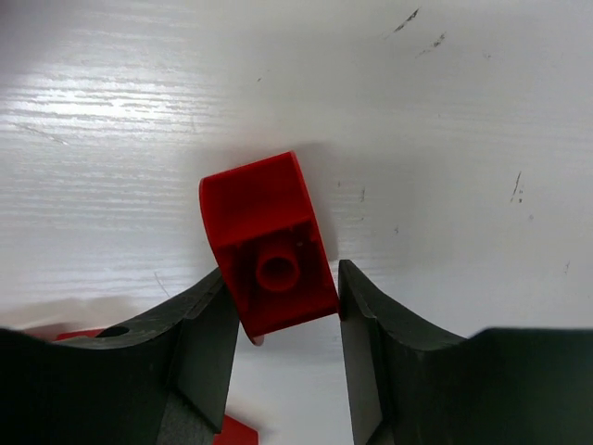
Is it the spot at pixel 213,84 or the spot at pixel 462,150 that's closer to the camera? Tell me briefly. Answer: The spot at pixel 213,84, I think.
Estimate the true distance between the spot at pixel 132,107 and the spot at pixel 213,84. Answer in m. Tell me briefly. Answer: Estimated: 0.029 m.
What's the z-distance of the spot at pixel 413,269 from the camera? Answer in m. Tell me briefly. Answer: Around 0.164 m.
